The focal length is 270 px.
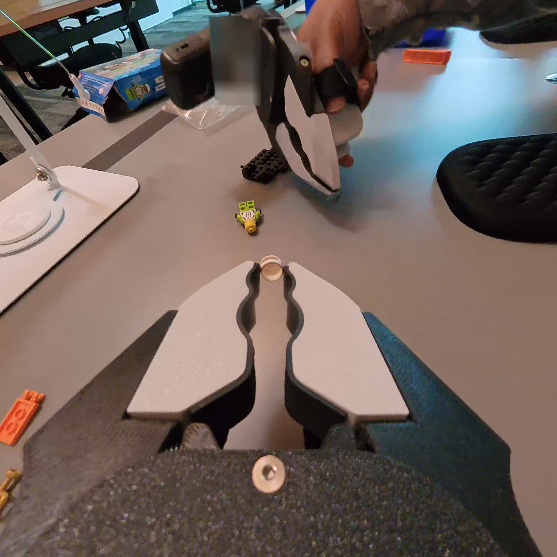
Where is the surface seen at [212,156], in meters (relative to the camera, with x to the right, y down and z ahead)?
(-0.086, -0.158, 0.358)

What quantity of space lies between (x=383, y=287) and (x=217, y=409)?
17.2cm

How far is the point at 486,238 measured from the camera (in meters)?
0.224

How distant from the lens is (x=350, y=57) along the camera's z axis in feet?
0.784

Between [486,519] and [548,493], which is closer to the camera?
[486,519]

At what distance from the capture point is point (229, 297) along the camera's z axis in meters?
0.100

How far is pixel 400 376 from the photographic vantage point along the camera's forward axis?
7.2 cm

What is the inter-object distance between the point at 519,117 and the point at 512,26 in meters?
0.311

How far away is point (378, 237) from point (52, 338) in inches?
10.93

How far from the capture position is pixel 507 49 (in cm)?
45.8

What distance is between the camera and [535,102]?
0.344 metres

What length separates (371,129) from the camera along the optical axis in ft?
1.156

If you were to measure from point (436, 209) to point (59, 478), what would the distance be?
289mm

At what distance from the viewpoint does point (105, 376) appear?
68mm

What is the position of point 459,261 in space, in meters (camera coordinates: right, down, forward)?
(0.139, -0.012, 0.213)

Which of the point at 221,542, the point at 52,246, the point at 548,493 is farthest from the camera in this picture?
the point at 52,246

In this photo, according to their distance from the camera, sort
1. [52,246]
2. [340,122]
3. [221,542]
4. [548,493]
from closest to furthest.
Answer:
[221,542] → [548,493] → [340,122] → [52,246]

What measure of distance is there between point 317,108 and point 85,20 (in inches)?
96.03

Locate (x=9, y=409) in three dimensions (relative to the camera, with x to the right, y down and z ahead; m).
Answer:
(-0.181, 0.088, 0.179)

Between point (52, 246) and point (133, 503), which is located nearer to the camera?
point (133, 503)

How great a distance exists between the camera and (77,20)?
1756 millimetres

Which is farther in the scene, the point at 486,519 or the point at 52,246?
the point at 52,246
